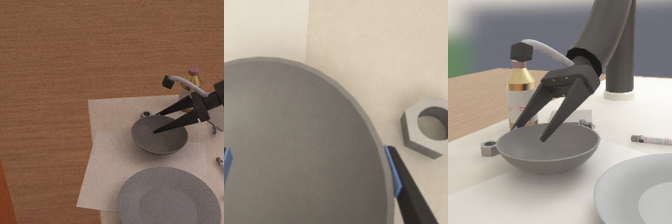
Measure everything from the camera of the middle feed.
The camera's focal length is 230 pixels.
camera-to-nut at 442,113 distance: 15.0 centimeters
camera-to-pixel 366,4 distance: 19.9 centimeters
camera-to-bowl at 273,145 distance: 15.6 centimeters
camera-to-pixel 439,92 distance: 16.6 centimeters
camera-to-pixel 275,77 distance: 14.6 centimeters
camera-to-pixel 366,198 distance: 12.1 centimeters
